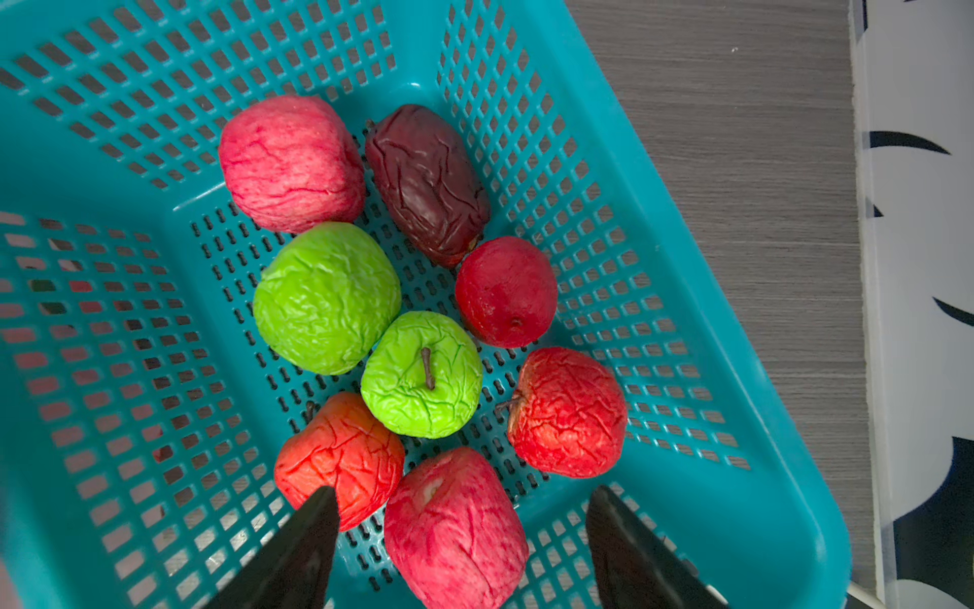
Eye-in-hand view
- Is the straight-line distance from the robot's fingertips to the green apple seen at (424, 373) at most 12 cm?
[A] Yes
[B] No
- [A]
- If we want the gripper closer to the teal basket seen at (153, 404), do we nudge it right or left?
[A] right
[B] left
- [B]
- Does a 3 cm forward stroke of the gripper carry the fingertips past the teal basket seen at (153, 404)?
[A] No
[B] Yes
- [A]
